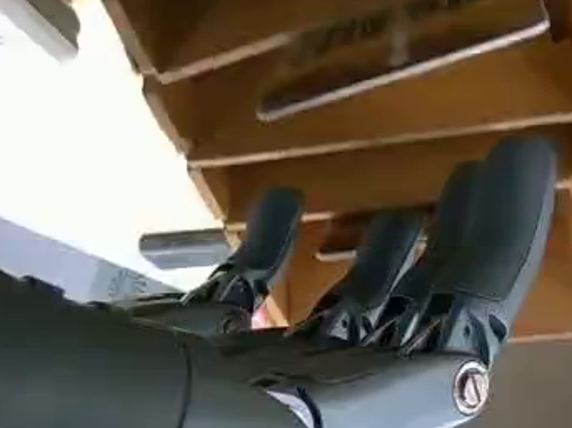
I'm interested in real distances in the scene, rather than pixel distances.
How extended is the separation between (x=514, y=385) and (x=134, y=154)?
24.5cm

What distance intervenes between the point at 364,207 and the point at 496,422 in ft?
0.779

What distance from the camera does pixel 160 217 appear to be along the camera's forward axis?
522 mm

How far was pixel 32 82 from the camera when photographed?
13.17 inches

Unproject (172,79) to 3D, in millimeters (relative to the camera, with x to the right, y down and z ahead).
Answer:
(-25, -31, 169)

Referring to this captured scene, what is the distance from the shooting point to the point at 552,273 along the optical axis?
0.748 ft

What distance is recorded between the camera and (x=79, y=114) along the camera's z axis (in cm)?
36.5

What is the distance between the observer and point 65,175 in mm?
442

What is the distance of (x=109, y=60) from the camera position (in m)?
0.318

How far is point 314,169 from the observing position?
0.669ft

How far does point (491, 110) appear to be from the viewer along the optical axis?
17.3 centimetres

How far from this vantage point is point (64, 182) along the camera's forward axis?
1.491ft

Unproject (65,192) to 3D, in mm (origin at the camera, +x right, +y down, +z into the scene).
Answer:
(-131, -14, 472)

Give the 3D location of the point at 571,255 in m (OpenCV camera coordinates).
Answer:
(0.091, 0.014, 0.221)
